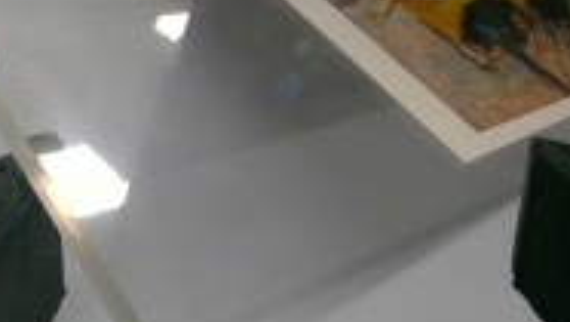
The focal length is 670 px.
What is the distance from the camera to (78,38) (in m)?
0.168

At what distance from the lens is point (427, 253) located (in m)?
0.193

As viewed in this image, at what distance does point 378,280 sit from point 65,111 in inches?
3.59

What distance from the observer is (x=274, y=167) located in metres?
0.182

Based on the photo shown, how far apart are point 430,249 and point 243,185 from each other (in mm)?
59

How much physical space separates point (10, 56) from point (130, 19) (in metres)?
0.040

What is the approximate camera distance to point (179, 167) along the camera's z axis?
16.6cm

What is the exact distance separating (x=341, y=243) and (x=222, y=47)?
6.6 centimetres

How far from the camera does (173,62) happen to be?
0.181 meters

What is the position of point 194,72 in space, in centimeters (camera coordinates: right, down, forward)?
(-2.5, -2.5, 18.4)

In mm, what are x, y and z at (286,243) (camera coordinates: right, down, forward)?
(0, 21, 170)

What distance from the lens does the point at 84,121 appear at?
6.14 inches

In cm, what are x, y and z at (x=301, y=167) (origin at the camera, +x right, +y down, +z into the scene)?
(0.4, 0.2, 18.7)

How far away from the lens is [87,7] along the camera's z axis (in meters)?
0.175

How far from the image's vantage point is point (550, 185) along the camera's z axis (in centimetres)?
10.1

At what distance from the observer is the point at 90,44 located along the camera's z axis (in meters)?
0.169
